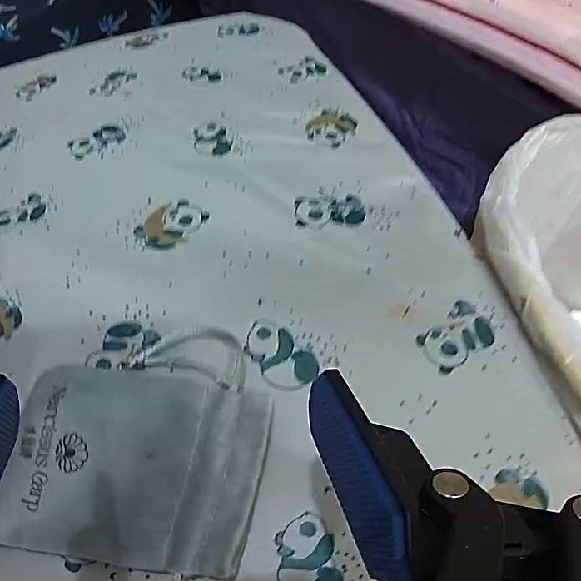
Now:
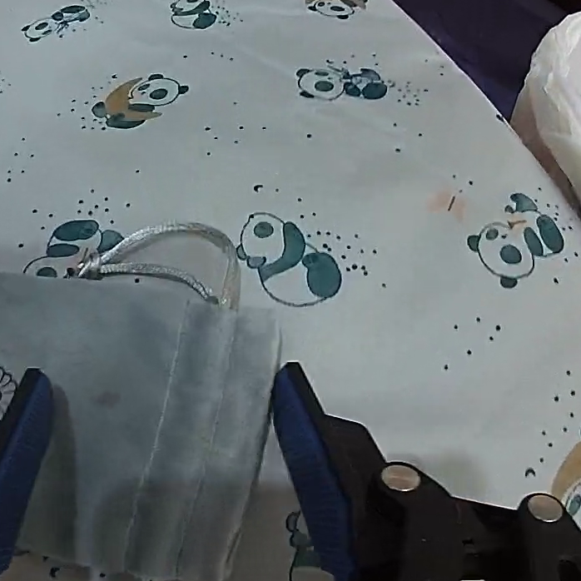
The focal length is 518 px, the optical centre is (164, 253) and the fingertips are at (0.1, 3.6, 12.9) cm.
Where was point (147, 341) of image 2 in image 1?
[178, 414]
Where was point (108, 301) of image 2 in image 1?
[150, 386]
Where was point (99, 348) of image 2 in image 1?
[144, 418]
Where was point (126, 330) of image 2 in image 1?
[163, 406]
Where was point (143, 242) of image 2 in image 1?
[175, 341]
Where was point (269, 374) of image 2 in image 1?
[262, 435]
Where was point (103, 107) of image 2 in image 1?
[142, 230]
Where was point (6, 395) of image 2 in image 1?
[80, 453]
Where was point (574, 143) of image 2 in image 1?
[509, 258]
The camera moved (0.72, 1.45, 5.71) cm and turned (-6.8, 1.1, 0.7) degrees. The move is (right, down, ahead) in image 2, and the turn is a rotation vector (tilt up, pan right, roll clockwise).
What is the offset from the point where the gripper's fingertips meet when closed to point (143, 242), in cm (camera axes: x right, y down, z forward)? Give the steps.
Match in image 1: (175, 341)
Lens distortion: small
Without the rotation = (175, 341) rotated by (6.8, -1.1, -0.7) degrees = (166, 279)
Shift in y = 279 − 242 = 37 px
Pixels from centre = 279 − 253 = 26 px
Depth = (focal length × move down − pixels from centre × move ahead) / shift = (518 × 1.45 − 26 × 5.71) / 37 = (751.1 − 148.46) / 37 = 602.64 / 37 = 16.3 cm
Right of the camera = (x − centre x) × depth / focal length = (143 − 164) × 16.3 / 518 = -0.7 cm
Down from the camera = (y − centre y) × depth / focal length = (242 − 253) × 16.3 / 518 = -0.3 cm
Offset = (right, down, depth) − fingertips = (-0.7, -0.3, 16.3) − (0.1, 3.6, 12.9) = (-0.8, -3.9, 3.4) cm
Would the fingertips close on that exact spot? no
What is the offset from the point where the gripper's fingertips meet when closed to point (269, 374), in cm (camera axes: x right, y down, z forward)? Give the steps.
Match in image 1: (262, 435)
Lens distortion: too large to triangulate
Depth ≈ 11.4 cm
Right of the camera = (x − centre x) × depth / focal length = (269 − 164) × 11.4 / 518 = 2.3 cm
Down from the camera = (y − centre y) × depth / focal length = (374 − 253) × 11.4 / 518 = 2.7 cm
Offset = (right, down, depth) − fingertips = (2.3, 2.7, 11.4) − (0.1, 3.6, 12.9) = (2.2, -0.9, -1.5) cm
Would the fingertips close on that exact spot? maybe
